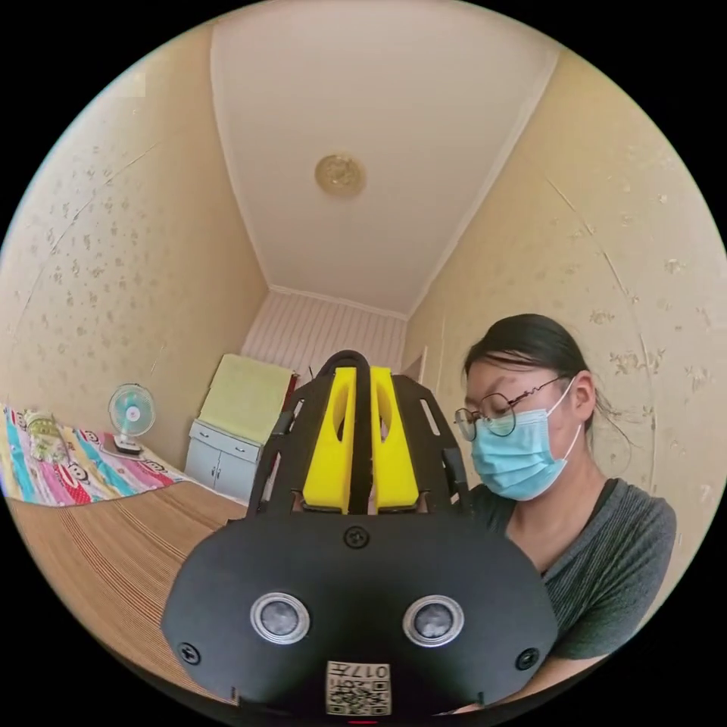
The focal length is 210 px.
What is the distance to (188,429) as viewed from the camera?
6.786 feet

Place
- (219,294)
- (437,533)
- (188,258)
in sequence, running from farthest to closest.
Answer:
(219,294) → (188,258) → (437,533)

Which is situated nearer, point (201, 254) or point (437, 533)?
point (437, 533)

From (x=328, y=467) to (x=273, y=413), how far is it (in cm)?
265.6

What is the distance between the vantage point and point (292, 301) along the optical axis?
331.4 centimetres

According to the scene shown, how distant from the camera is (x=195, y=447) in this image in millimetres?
1950

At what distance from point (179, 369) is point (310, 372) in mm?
1696

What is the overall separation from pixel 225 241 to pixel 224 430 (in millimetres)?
2240

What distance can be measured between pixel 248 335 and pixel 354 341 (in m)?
1.652

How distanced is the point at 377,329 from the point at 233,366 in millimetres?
2190

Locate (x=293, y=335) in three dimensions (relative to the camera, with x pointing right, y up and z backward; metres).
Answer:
(-1.102, 0.523, -3.097)

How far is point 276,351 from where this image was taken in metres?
2.970

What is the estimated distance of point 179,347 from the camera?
1.776 meters

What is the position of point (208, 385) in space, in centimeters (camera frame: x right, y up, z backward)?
(-212.5, -20.6, -241.7)

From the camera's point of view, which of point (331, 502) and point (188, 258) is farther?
point (188, 258)

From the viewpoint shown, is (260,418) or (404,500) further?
(260,418)

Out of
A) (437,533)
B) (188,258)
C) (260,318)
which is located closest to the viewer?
(437,533)

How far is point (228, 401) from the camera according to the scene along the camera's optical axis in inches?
91.54

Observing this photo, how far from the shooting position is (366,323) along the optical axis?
336.5 centimetres

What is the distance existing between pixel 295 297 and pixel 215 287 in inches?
56.46

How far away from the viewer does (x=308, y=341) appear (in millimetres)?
3110

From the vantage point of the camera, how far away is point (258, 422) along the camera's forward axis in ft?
7.660

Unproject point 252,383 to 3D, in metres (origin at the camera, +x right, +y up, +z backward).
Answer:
(-1.444, -0.165, -2.488)
